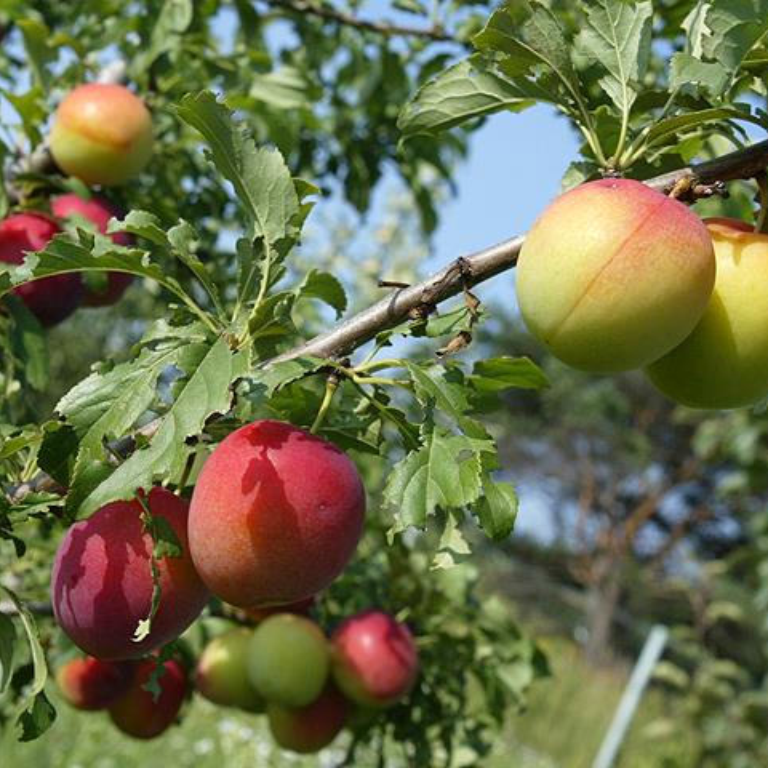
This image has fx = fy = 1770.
Input: the green unripe plum seen at (615, 276), width
Report lengths in inches. Roughly is fine. Answer in JSON.
Output: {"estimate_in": 2}
Input: Is the tiny green fruit seen at (288, 660)'s width under 0.7 inches? Answer in JSON.
Output: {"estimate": false}
